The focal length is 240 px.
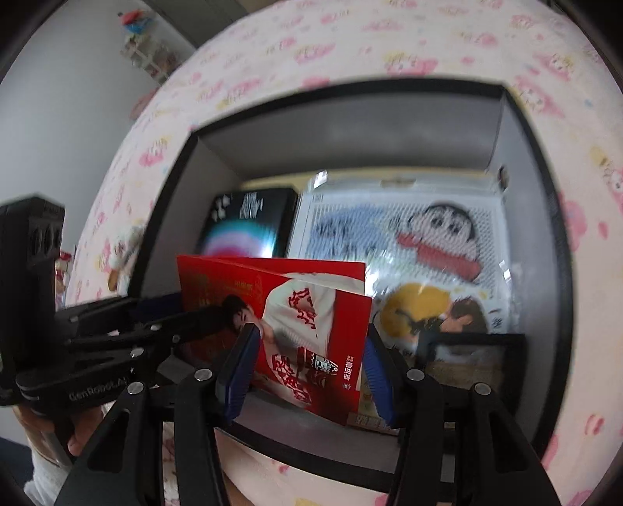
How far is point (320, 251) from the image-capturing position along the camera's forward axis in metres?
0.18

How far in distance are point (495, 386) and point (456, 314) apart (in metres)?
0.06

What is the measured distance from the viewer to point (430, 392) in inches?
2.52

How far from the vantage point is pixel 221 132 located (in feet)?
0.66

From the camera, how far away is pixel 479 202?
134mm

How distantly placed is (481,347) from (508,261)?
5.9 cm

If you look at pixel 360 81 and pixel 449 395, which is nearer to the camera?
pixel 449 395

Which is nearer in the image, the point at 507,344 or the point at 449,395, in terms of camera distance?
the point at 449,395

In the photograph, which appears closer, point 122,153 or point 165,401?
point 165,401

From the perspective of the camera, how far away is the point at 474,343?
4.38 inches

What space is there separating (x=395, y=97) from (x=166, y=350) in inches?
8.47

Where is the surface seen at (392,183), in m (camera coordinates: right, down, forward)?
(0.067, -0.065, 0.174)

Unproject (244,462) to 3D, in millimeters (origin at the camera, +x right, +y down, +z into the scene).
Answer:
(-63, 195, 173)

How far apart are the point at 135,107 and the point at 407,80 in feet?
7.75

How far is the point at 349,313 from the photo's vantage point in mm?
102

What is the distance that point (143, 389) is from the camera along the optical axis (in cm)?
6.2

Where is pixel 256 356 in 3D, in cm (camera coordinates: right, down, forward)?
(-2.3, 4.0, 10.0)

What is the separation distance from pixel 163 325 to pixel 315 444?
0.10 metres

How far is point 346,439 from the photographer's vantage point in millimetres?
108

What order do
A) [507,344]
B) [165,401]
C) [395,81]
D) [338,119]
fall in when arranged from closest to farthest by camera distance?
[165,401]
[507,344]
[395,81]
[338,119]

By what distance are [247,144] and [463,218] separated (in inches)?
8.08

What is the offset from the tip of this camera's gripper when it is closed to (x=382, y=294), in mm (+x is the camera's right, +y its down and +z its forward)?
(47, -18, 21)

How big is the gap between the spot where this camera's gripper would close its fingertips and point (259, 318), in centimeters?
2.9

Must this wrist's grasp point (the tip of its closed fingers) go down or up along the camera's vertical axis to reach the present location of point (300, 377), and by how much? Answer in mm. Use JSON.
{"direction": "down", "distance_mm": 24}

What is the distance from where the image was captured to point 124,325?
132mm

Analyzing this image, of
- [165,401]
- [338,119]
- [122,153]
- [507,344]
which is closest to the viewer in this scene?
[165,401]

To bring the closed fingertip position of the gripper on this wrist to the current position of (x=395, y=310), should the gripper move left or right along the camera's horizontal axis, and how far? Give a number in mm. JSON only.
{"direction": "right", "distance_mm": 54}
